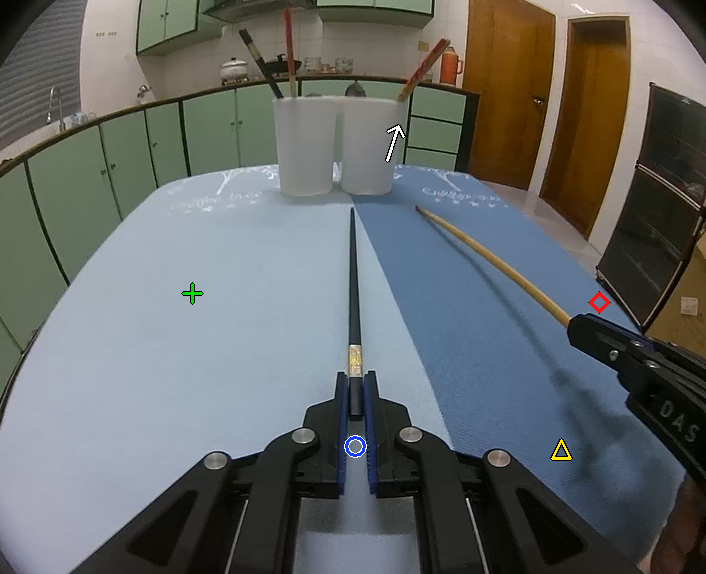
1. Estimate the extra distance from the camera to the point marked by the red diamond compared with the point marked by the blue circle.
9.3 cm
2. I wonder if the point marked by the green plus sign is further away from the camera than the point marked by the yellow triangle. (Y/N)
Y
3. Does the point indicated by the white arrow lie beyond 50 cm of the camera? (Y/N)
N
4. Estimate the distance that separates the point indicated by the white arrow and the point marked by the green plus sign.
27.9 cm
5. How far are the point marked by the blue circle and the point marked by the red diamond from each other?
26.7 cm
